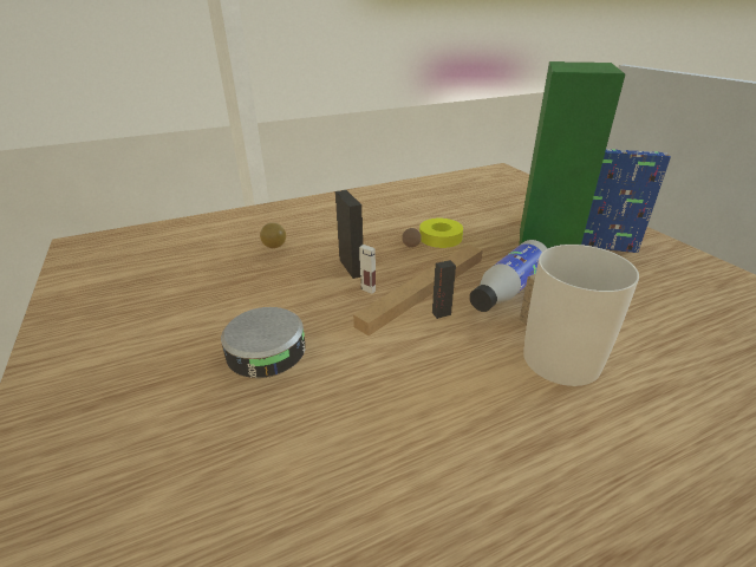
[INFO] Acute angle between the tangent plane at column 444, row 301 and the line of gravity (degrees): 0°
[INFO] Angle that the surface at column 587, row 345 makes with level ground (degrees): 88°
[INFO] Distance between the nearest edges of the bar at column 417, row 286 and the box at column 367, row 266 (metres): 0.033 m
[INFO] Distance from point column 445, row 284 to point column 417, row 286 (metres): 0.059 m
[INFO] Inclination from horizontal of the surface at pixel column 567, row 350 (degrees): 88°
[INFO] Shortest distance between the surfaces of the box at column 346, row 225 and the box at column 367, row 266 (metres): 0.025 m
